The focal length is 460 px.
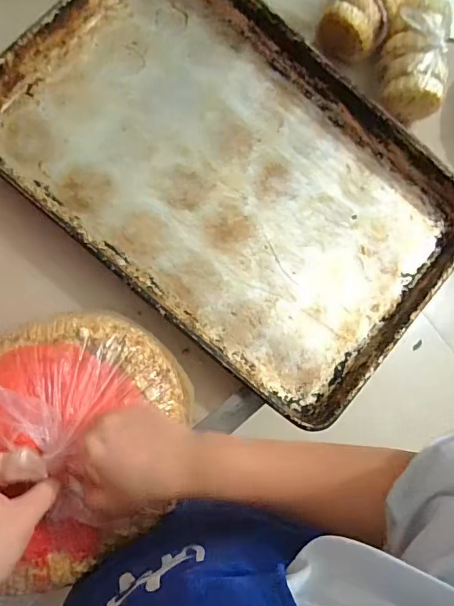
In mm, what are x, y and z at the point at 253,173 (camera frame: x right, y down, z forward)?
(37, -173, 662)

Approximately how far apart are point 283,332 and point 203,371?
0.394 feet

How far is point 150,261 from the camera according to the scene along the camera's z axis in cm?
60.8

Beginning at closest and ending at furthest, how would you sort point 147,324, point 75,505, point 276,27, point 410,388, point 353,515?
point 353,515, point 75,505, point 147,324, point 276,27, point 410,388

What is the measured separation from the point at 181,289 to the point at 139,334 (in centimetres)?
13.2

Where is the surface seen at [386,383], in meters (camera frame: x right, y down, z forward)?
(0.514, 0.266, 1.448)

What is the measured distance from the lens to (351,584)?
0.208m

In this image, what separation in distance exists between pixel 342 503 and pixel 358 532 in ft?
0.081

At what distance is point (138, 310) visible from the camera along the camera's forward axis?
1.968ft

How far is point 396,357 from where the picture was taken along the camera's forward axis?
1460 mm

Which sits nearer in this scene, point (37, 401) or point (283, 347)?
point (37, 401)

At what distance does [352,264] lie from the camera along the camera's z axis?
2.135 ft

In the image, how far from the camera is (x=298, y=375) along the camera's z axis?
59.8cm

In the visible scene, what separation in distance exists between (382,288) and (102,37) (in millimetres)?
518

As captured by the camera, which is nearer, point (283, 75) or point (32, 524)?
point (32, 524)

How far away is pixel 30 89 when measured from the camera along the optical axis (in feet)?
2.114

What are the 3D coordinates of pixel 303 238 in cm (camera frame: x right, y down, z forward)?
(10.6, -8.5, 65.3)

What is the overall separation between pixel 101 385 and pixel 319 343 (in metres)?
0.302

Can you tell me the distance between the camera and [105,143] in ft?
2.101

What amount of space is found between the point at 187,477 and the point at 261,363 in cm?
27.1

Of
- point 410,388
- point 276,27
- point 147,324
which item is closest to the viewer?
point 147,324

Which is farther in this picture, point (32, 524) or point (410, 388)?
point (410, 388)

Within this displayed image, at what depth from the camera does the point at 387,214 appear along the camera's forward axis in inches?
26.36
